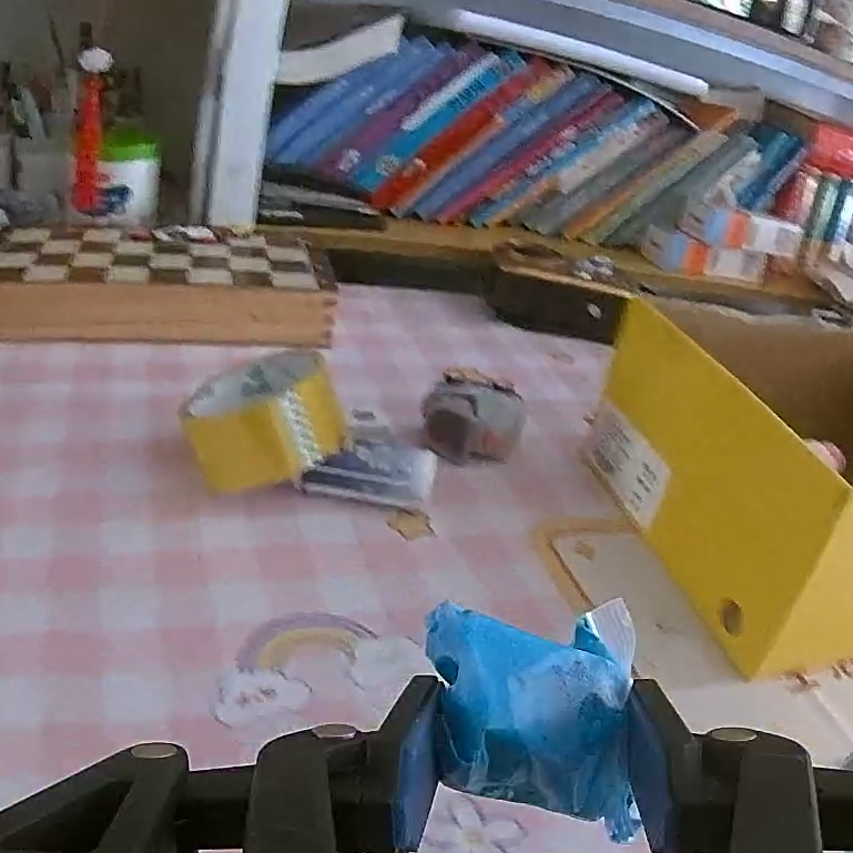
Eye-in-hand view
1. To bring the camera into contact with one of the crumpled blue packet at <534, 713> or the yellow tape roll, which needs less travel?
the crumpled blue packet
2. After the wrist spins the camera half a turn around its viewing axis, where would the crumpled blue packet at <534, 713> be relative to the yellow tape roll: left or right?
left
3. Which piece, right or left, would the small packet at <373, 469> land in if the picture were sliced top to bottom at a point between the crumpled blue packet at <534, 713> and the small packet at <373, 469>?
left
4. In a pixel editor, which arrow, right or left, would you hold to drag a marker placed on the grey toy over to the yellow tape roll?
left
5. If the camera may only move in a straight line, which of the crumpled blue packet at <534, 713> or the grey toy is the longer trip to bump?
the grey toy
